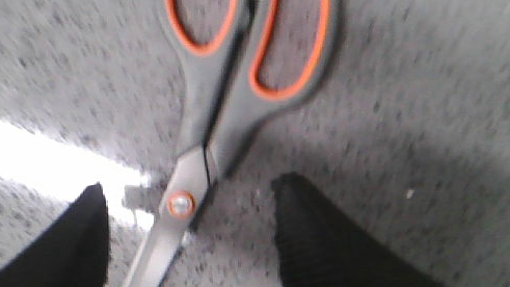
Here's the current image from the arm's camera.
Please report the left/right offset of the scissors seen at [229, 101] from the gripper. Answer in a sentence. I'd say 1.4 cm right.
How far is the scissors seen at [229, 101] beyond where the jaws currently end, along the gripper axis? Tell me briefly. Roughly 9.4 cm ahead of the tips.
